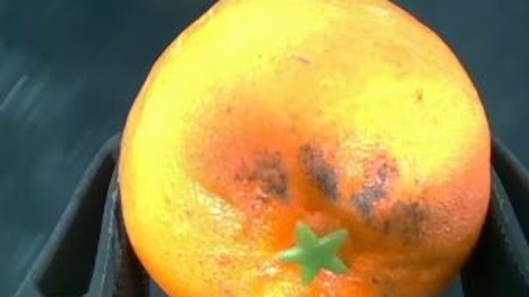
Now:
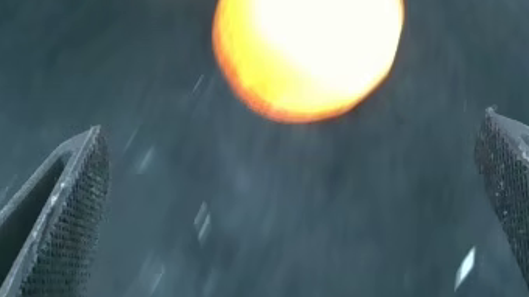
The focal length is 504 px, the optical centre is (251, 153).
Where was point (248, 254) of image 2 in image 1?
hidden
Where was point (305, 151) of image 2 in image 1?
hidden
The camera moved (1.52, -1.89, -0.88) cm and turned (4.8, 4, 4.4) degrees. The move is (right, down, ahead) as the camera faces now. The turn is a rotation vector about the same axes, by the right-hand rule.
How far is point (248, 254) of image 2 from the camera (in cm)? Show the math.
Same point in image 1: hidden, so can't triangulate
Depth ≈ 22.7 cm
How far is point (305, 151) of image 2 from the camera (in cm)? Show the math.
Same point in image 1: hidden, so can't triangulate
Depth ≈ 24.0 cm
